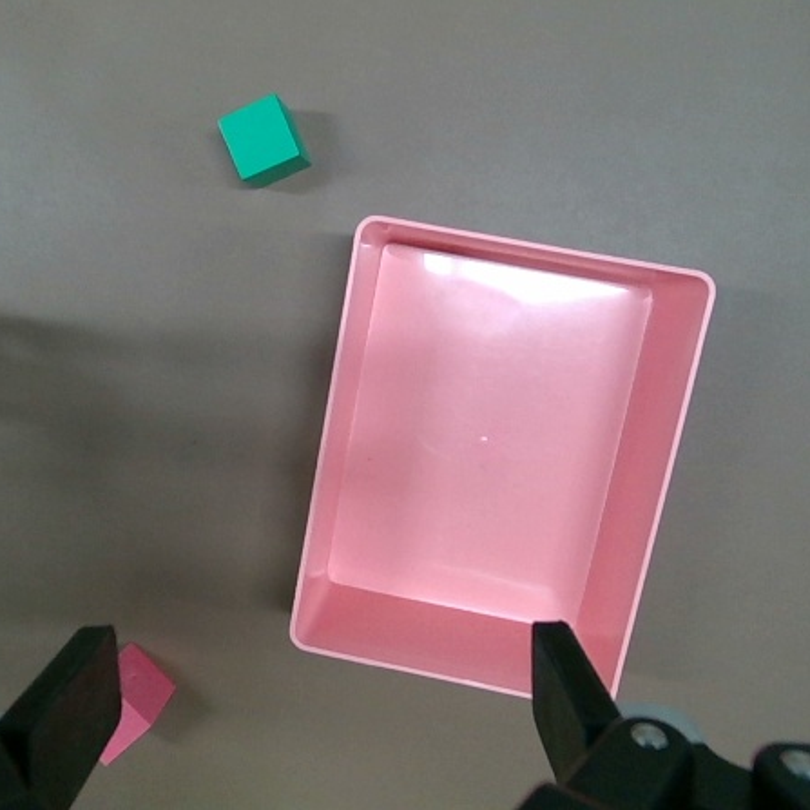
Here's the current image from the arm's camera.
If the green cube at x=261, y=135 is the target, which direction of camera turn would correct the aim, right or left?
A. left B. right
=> A
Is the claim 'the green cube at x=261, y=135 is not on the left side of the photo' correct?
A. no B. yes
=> A
